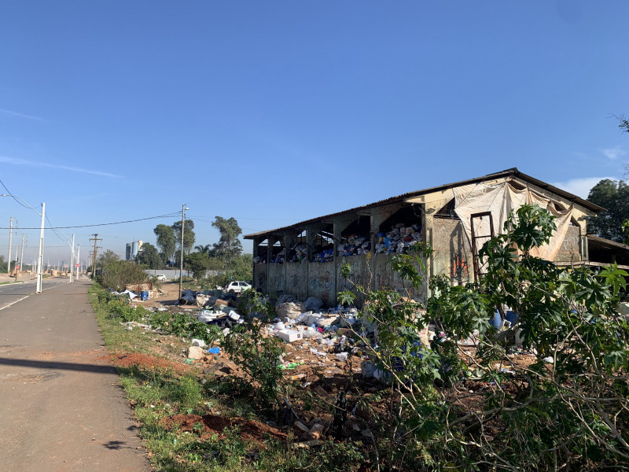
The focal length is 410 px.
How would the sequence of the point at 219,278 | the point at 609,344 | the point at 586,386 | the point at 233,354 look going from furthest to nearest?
the point at 219,278, the point at 233,354, the point at 586,386, the point at 609,344

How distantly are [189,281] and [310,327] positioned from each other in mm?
35615

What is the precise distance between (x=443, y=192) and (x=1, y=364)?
41.0ft

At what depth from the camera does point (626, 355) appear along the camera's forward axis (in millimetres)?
2496

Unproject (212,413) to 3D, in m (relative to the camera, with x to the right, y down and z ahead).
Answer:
(-1.35, 2.34, 5.38)

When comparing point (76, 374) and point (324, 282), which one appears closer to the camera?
point (76, 374)

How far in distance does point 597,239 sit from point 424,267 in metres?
17.0

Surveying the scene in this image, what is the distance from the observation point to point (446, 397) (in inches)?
145

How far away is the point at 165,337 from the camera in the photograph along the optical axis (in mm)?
11938

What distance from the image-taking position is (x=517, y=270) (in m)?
3.41

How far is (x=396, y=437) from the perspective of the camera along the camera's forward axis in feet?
14.2

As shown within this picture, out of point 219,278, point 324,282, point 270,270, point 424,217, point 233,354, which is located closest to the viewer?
point 233,354

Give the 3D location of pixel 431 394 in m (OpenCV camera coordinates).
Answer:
(1.11, 1.51, 3.88)

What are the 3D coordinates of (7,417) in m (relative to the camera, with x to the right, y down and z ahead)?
(-3.64, 2.15, 4.82)

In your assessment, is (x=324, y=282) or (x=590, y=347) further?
(x=324, y=282)

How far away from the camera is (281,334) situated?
1245 centimetres

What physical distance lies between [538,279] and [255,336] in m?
3.81

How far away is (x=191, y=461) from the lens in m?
3.78

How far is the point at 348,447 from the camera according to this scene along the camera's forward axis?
13.2ft

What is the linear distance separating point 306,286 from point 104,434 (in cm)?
1509

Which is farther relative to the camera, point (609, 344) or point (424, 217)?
point (424, 217)

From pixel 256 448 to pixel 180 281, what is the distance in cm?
2227

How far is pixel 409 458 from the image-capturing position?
404cm
